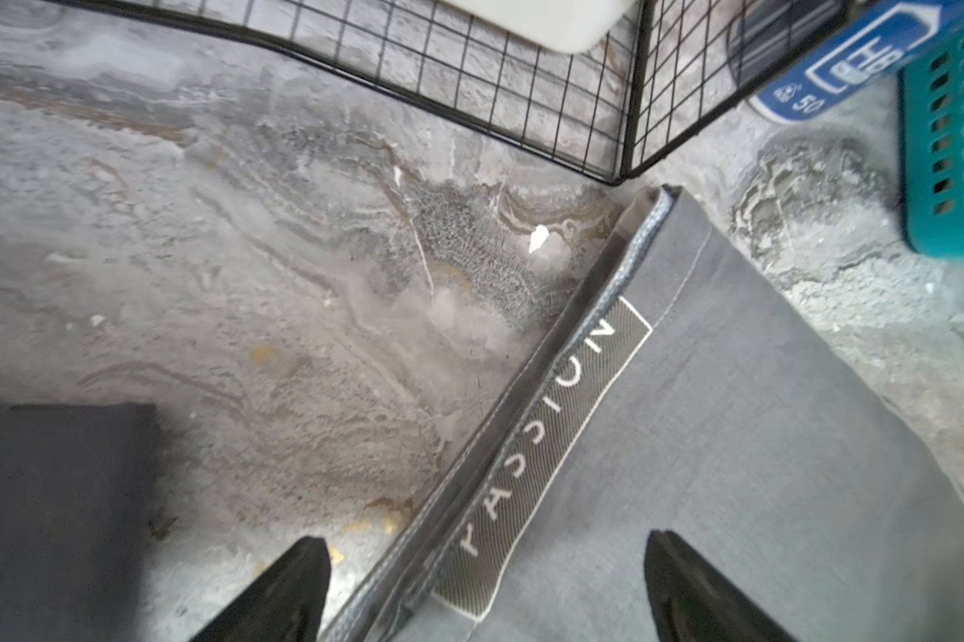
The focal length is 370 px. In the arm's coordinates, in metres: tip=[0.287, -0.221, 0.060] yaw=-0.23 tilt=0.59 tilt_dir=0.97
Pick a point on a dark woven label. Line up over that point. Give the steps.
Dark woven label: at (560, 415)
Where the gripper would land: (462, 491)
Error right in the image ~ 0.036 m
Error up in the image ~ 0.025 m
Image right, in the arm's axes = (cos(yaw), sin(yaw)) = (cos(-0.23), sin(-0.23)) = (0.974, -0.228)
Image up, in the arm's axes = (-sin(yaw), cos(yaw)) = (0.228, 0.974)
Move = error right * image right + error up * image up = 0.036 * (0.974, -0.228) + 0.025 * (0.228, 0.974) = (0.041, 0.016) m
New position = tip + move = (0.287, -0.221) + (0.041, 0.016) = (0.328, -0.205) m
Length of the move = sqrt(0.041**2 + 0.016**2) = 0.044 m
Lined up before the move (within 0.02 m)? 0.044 >= 0.02, so no
